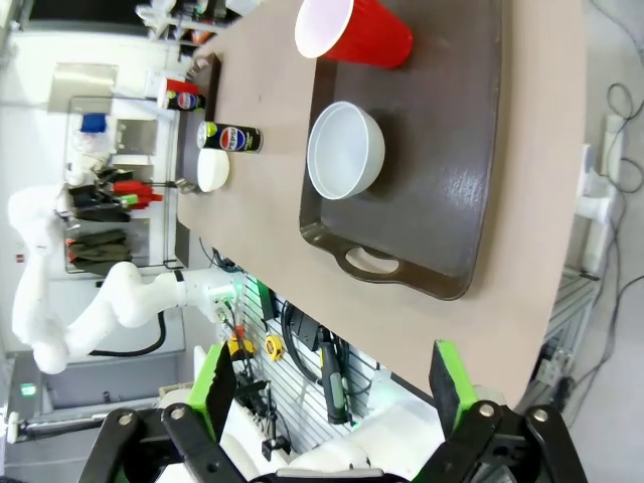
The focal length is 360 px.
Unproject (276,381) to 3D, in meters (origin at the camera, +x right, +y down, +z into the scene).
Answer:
(-0.132, 0.376, 0.978)

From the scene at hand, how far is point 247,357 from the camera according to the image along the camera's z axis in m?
1.064

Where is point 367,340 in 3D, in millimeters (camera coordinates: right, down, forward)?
(59, 120, 466)

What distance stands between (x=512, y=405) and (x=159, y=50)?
4.715 metres

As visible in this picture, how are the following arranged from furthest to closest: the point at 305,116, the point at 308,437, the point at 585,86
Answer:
the point at 308,437 > the point at 305,116 > the point at 585,86

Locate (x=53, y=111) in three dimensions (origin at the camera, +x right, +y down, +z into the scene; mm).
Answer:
(-3038, -1555, 3098)

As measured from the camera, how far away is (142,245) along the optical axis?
4.276 meters

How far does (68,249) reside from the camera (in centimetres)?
355.8

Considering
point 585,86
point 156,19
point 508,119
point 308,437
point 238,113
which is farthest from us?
point 156,19

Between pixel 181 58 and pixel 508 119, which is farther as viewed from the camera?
pixel 181 58

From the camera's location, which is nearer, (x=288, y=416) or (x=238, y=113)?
(x=238, y=113)

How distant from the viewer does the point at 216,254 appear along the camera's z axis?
1186mm

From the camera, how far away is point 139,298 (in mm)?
930

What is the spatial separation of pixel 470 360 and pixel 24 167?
458.4 centimetres

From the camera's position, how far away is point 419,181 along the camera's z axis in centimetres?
38.3

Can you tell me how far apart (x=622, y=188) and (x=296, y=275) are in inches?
38.53

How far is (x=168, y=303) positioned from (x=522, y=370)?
991 mm

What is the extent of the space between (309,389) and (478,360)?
592 mm

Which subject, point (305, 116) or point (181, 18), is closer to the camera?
point (305, 116)

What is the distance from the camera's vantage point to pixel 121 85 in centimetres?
349.7

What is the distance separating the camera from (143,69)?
3595mm

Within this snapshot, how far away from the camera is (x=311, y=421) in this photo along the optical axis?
2.759 feet

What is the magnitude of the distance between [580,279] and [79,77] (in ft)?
15.311
